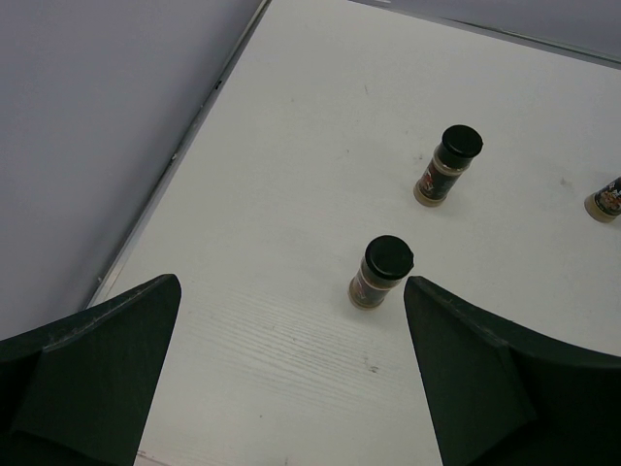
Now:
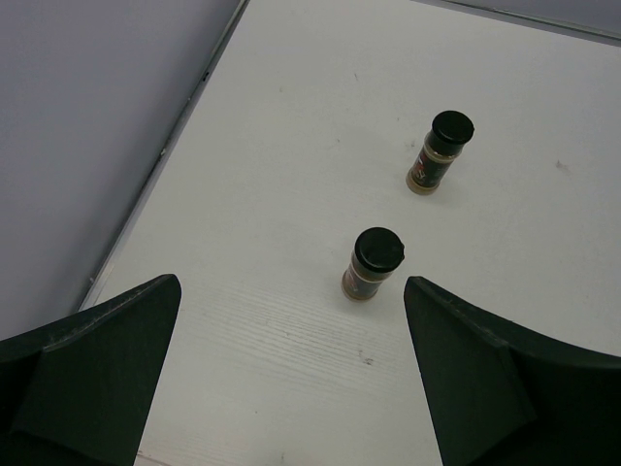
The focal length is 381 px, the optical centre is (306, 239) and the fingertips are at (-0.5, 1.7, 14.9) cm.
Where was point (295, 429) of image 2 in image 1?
[299, 435]
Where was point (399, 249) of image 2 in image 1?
[408, 258]
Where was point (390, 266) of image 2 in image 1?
[399, 273]
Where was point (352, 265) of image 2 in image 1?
[361, 272]
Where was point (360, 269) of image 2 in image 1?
[369, 276]
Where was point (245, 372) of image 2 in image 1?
[251, 376]
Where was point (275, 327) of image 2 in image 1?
[281, 332]
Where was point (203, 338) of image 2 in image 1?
[209, 341]
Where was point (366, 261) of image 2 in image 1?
[376, 268]
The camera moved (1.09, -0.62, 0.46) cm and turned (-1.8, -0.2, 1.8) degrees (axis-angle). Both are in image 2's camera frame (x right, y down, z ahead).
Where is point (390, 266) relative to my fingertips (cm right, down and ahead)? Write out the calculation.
In image 1: (399, 273)
Lens distortion: small, but there's too little parallax to triangulate reliably
Depth by eye ~ 31.0 cm
Right of the camera = (x - centre x) * depth / focal length = (390 - 306) * 31.0 / 381 = 6.8 cm
Down from the camera = (y - centre y) * depth / focal length = (266 - 239) * 31.0 / 381 = 2.2 cm
From the fingertips = (right, down, depth) - fingertips = (6.8, 2.2, 31.0) - (-0.5, 1.7, 14.9) = (7.3, 0.5, 16.1) cm
Is that point where the fingertips would close? no
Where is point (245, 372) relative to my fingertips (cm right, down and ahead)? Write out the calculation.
In image 1: (251, 376)
Lens distortion: small
Without the rotation = (251, 376) rotated by (1.8, 0.2, -1.8) degrees = (257, 364)
Disparity in x = 257 - 245 = 12 px
Pixels from centre = 257 - 306 = -49 px
Depth = (focal length * move right - pixels from centre * move ahead) / disparity = (381 * 1.09 - (-49) * 0.46) / 12 = (415.29 - (-22.54)) / 12 = 437.83 / 12 = 36.5 cm
Right of the camera ~ -5.8 cm
Down from the camera ~ 12.9 cm
From the fingertips = (right, down, depth) - fingertips = (-5.8, 12.9, 36.5) - (-0.5, 1.7, 14.9) = (-5.3, 11.2, 21.6) cm
Is that point where the fingertips would close? no
